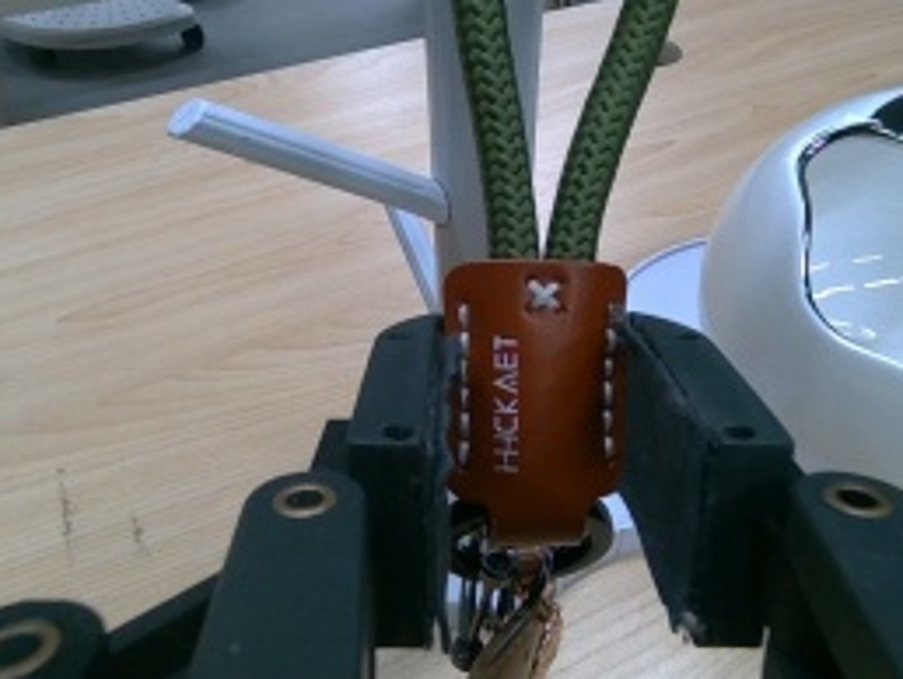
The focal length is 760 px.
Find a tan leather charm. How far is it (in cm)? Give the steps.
Location: (533, 309)
Opposite edges: (535, 264), (535, 544)
Span in pixels = 544 − 264 = 280 px
Actual span ≈ 3.5 cm
Depth = focal length × actual span / span in pixels = 760 × 3.5 / 280 = 9.5 cm
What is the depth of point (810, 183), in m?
0.242
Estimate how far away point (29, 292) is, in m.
0.330
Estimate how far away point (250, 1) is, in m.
2.128
